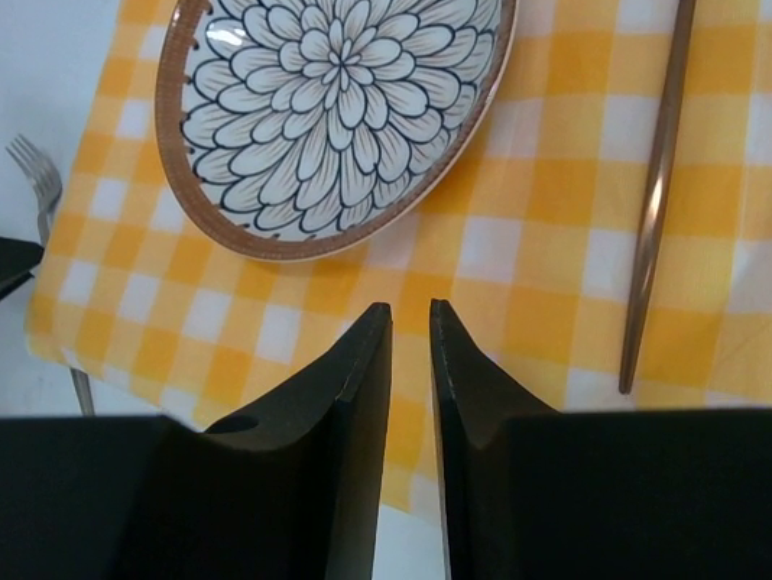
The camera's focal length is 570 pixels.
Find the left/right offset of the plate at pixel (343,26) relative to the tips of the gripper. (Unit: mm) left: 38 mm
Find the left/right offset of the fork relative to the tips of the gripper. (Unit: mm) left: 288 mm
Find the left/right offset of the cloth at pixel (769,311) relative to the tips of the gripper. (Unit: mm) right: 110 mm
